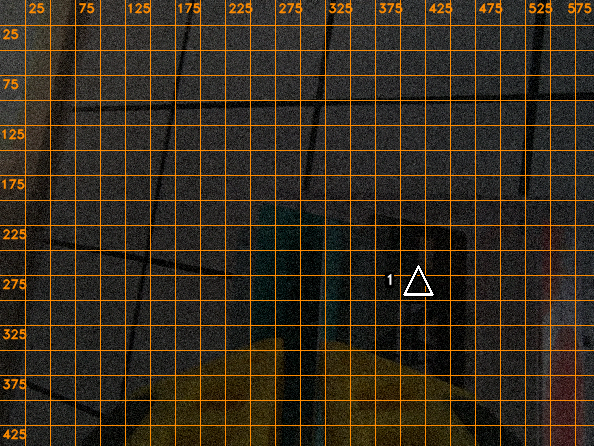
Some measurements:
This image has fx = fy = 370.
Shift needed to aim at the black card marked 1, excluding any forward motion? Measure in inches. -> right: 1.5; up: 0.2
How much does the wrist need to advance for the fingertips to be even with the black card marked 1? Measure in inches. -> 1.1
